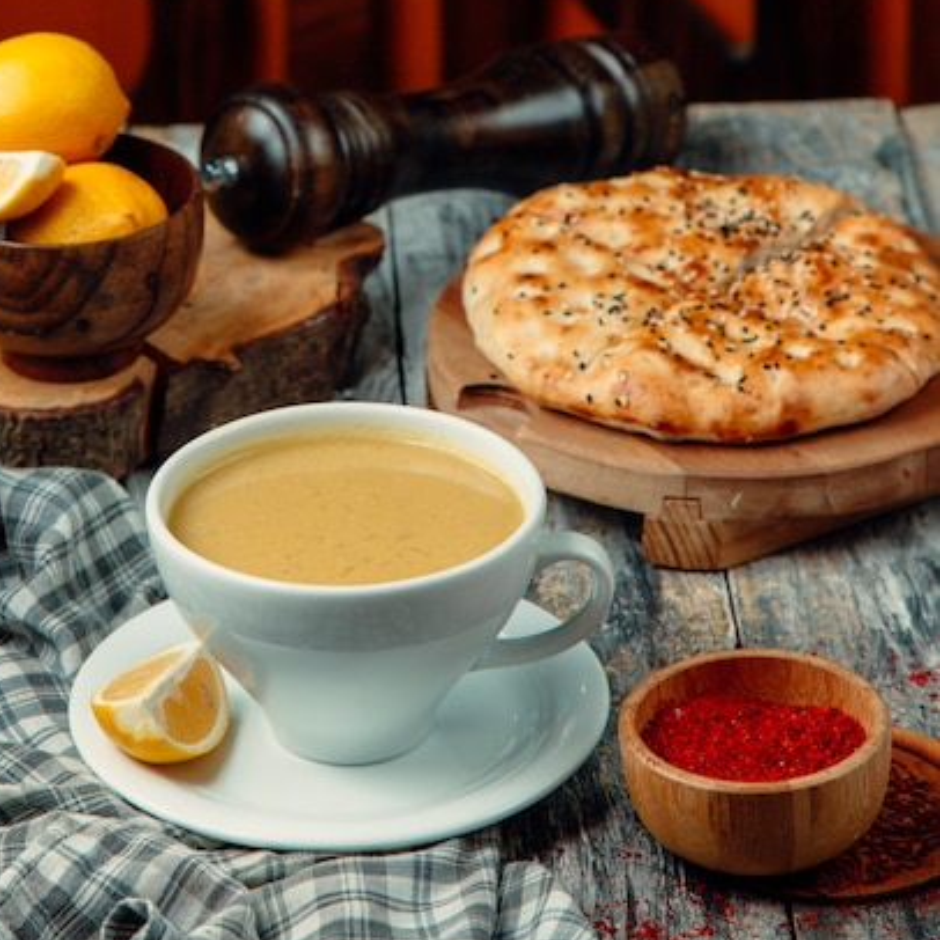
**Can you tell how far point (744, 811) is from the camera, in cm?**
92.0 centimetres

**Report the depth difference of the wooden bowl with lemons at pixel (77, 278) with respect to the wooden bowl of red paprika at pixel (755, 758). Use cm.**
22.4 centimetres

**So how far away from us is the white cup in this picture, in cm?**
93.5 centimetres

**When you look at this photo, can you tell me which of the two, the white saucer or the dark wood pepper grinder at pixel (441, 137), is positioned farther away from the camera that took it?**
the dark wood pepper grinder

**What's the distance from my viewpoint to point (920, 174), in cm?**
149.9 centimetres

